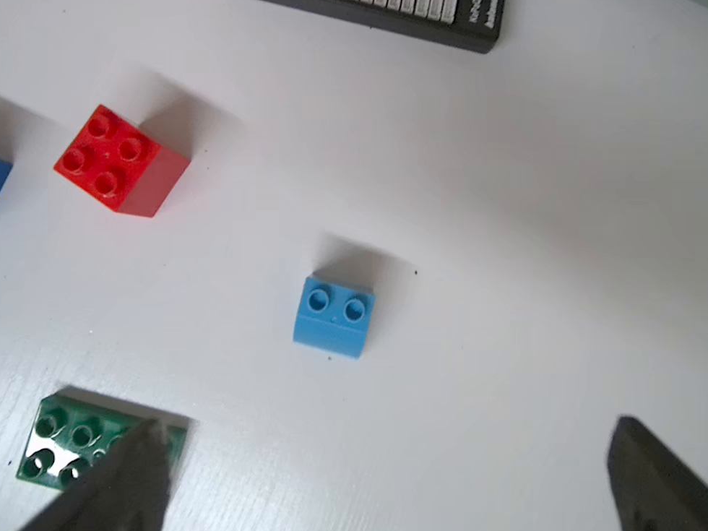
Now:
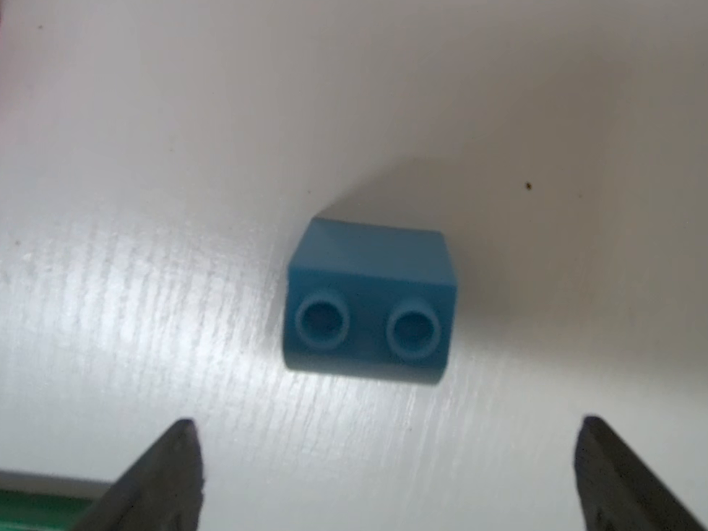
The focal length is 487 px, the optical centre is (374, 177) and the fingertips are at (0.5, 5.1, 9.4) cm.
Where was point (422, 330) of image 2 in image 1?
[358, 311]
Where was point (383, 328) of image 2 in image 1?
[342, 307]
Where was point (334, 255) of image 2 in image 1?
[323, 281]
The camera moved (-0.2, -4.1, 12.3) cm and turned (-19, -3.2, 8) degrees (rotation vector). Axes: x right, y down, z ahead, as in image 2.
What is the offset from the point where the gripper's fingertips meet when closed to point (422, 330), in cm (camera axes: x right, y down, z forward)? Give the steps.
In image 1: (358, 311)
Lens distortion: small
Corrected for the turn = (358, 311) rotated by (19, 3.2, -8) degrees = (393, 146)
Parallax in y = 146 − 330 = -184 px
Pixels from centre = 146 − 177 = -31 px
Depth = (focal length × move down − pixels from centre × move ahead) ÷ parallax = (487 × (-4.1) − (-31) × 12.3) ÷ (-184) = (-1996.7 − (-381.3)) ÷ (-184) = -1615.4 ÷ (-184) = 8.8 cm
Right of the camera ≈ 0.9 cm
Down from the camera ≈ 2.6 cm
Offset = (right, down, depth) − fingertips = (0.9, 2.6, 8.8) − (0.5, 5.1, 9.4) = (0.4, -2.5, -0.6) cm
If I closed now, would that point be between the fingertips? no
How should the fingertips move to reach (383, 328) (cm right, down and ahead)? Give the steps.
In image 1: (342, 307)
Lens distortion: small
Corrected for the turn = (342, 307) rotated by (19, 3.2, -8) degrees = (377, 144)
Parallax in y = 144 − 328 = -184 px
Pixels from centre = 144 − 177 = -33 px
Depth = (focal length × move down − pixels from centre × move ahead) ÷ parallax = (487 × (-4.1) − (-33) × 12.3) ÷ (-184) = (-1996.7 − (-405.9)) ÷ (-184) = -1590.8 ÷ (-184) = 8.6 cm
Right of the camera ≈ 0.2 cm
Down from the camera ≈ 2.5 cm
Offset = (right, down, depth) − fingertips = (0.2, 2.5, 8.6) − (0.5, 5.1, 9.4) = (-0.3, -2.6, -0.8) cm
If I closed now, would that point be between the fingertips? no
